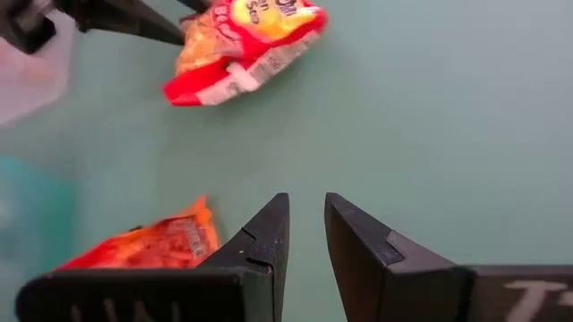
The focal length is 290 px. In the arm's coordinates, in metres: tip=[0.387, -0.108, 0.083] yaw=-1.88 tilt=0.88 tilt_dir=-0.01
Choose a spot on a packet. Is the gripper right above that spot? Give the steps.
Packet: pixel (252, 35)
Where the gripper would land: (349, 250)
Offset right in the picture ≈ -0.042 m
Offset up in the picture ≈ 0.131 m
Picture right, in the arm's axes = (cos(yaw), sin(yaw)) = (cos(-1.88), sin(-1.88)) = (-0.304, -0.953)
Picture up, in the arm's axes = (-sin(yaw), cos(yaw)) = (0.953, -0.304)
Move = offset right * picture right + offset up * picture up = -0.042 * (-0.304, -0.953) + 0.131 * (0.953, -0.304) = (0.138, 0.000) m
Target = tip + move = (0.387, -0.108) + (0.138, 0.000) = (0.525, -0.108) m
Length of the move = sqrt(0.138^2 + 0.000^2) = 0.138 m
Lined up (within 0.02 m)? 0.138 >= 0.02, so no
